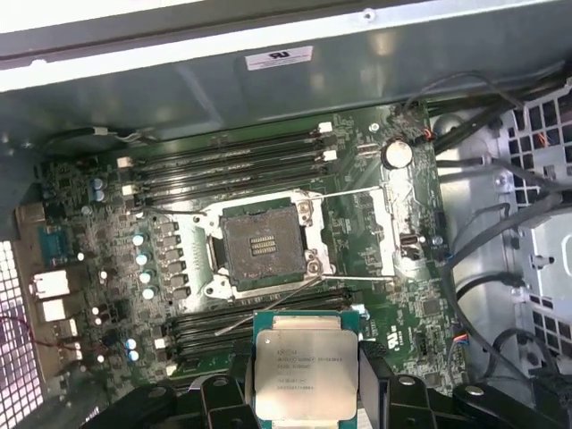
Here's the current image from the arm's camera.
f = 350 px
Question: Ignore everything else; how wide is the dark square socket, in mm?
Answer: 59

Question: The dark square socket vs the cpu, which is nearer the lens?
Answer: cpu

